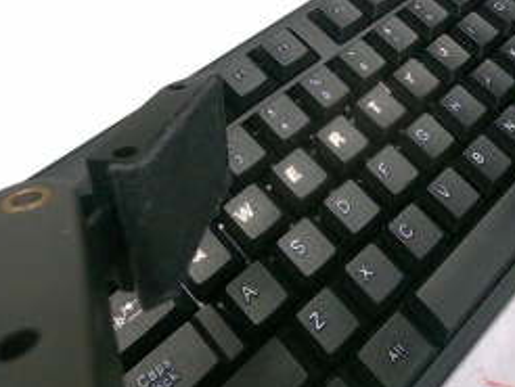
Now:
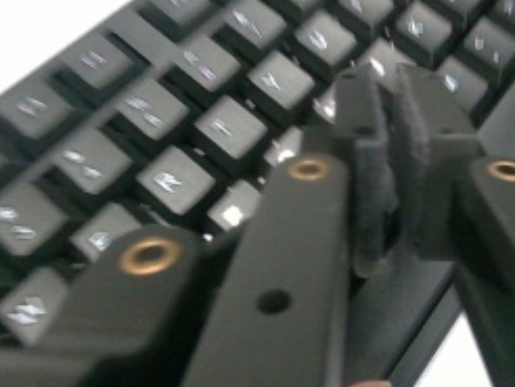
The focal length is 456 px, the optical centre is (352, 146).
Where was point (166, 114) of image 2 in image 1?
[335, 91]
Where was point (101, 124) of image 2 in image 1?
[288, 93]
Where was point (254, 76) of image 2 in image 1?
[396, 73]
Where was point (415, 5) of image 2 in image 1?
[514, 38]
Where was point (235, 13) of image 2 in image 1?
[383, 26]
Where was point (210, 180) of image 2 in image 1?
[366, 142]
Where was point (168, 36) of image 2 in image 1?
[332, 38]
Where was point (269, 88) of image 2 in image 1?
[408, 83]
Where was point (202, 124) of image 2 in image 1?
[360, 102]
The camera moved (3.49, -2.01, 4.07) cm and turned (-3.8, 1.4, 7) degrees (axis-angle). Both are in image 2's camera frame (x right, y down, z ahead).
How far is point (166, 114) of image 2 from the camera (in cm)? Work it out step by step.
Match in image 1: (335, 91)
Lens distortion: small
Without the rotation = (335, 91) rotated by (3.8, -1.4, -7) degrees = (315, 63)
Disparity in x = 315 - 166 = 149 px
Pixels from centre = 315 - 352 = -37 px
Depth = (focal length · move right - pixels from centre · move ahead) / disparity = (456 · 3.49 - (-37) · 4.07) / 149 = (1591.44 - (-150.59)) / 149 = 1742.03 / 149 = 11.7 cm
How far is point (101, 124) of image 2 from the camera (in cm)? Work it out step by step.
Match in image 1: (288, 93)
Lens distortion: small
Without the rotation = (288, 93) rotated by (3.8, -1.4, -7) degrees = (268, 71)
Disparity in x = 268 - 101 = 167 px
Pixels from centre = 268 - 352 = -84 px
Depth = (focal length · move right - pixels from centre · move ahead) / disparity = (456 · 3.49 - (-84) · 4.07) / 167 = (1591.44 - (-341.88)) / 167 = 1933.32 / 167 = 11.6 cm
